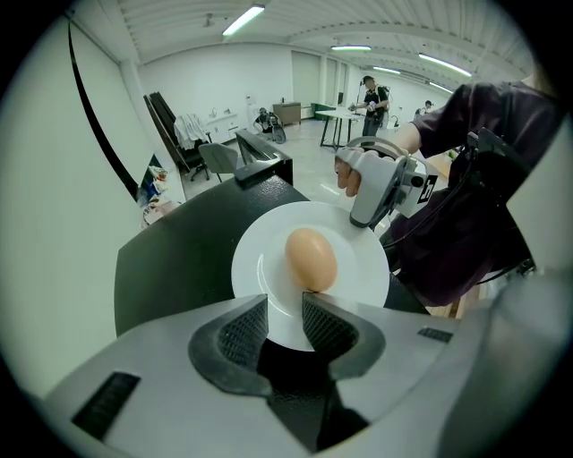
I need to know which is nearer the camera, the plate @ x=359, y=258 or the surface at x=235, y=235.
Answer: The plate @ x=359, y=258.
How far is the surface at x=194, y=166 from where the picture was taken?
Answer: 103.1 inches.
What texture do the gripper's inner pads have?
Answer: A fine raised grid texture
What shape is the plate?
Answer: Round
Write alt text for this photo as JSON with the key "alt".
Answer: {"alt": "Wrist-camera view of a gripper near a brown egg on a white plate, with people in a bright room behind."}
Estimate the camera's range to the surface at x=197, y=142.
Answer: 83.8 inches.
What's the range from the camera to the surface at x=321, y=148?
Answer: 112.5 inches.
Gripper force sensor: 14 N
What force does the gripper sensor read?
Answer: 14 N
